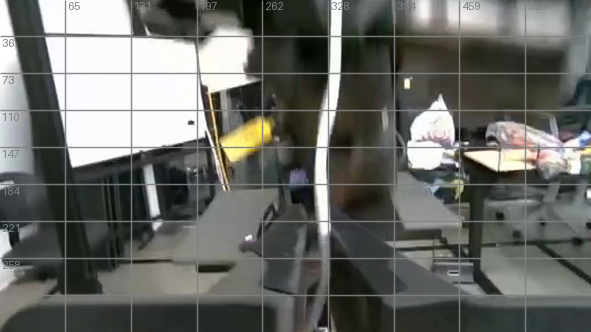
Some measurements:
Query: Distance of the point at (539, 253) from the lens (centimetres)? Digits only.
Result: 280.3
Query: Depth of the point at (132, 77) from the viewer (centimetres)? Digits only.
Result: 269.1
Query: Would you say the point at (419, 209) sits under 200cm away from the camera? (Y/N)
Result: Y
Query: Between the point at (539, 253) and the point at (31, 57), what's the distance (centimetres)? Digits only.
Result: 329.7
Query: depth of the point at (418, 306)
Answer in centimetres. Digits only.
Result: 4.9
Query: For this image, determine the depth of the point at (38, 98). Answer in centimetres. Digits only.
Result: 54.8
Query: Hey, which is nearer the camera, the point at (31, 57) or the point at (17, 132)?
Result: point at (31, 57)
